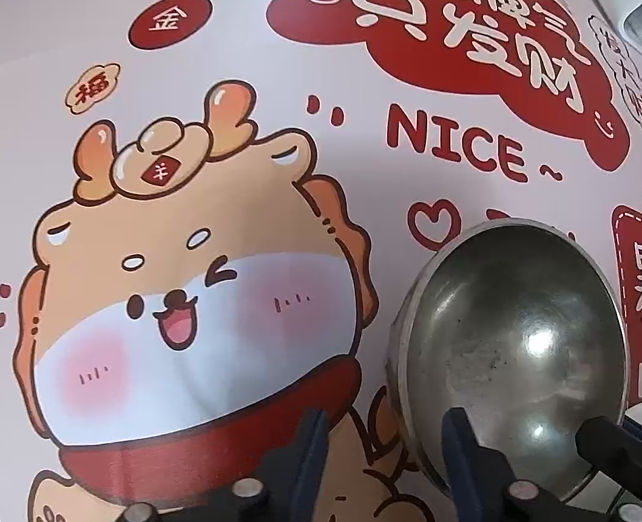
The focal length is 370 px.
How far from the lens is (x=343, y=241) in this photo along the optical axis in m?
0.171

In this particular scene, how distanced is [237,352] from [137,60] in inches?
7.28

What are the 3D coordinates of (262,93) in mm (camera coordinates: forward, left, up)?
(188, 34, 92)

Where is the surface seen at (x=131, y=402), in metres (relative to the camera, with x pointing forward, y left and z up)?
(0.137, 0.083, -0.055)

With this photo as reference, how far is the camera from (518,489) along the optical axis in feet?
0.199

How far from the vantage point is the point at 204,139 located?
175mm

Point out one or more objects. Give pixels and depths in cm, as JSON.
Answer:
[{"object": "steel bowl", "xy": [508, 356], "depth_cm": 12.9}]

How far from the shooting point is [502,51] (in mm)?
239

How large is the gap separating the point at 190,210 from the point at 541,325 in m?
0.161

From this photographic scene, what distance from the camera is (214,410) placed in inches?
5.59

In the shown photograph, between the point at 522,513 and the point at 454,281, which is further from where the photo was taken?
the point at 454,281

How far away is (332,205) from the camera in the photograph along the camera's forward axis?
17.5 centimetres

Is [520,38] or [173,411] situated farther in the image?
[520,38]

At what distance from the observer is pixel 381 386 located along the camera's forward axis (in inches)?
6.10

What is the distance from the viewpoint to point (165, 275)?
6.09 inches

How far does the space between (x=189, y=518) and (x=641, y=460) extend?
14.8cm

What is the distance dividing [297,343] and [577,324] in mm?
121

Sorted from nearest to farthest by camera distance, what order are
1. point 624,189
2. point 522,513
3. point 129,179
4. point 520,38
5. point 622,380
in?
1. point 522,513
2. point 622,380
3. point 129,179
4. point 624,189
5. point 520,38
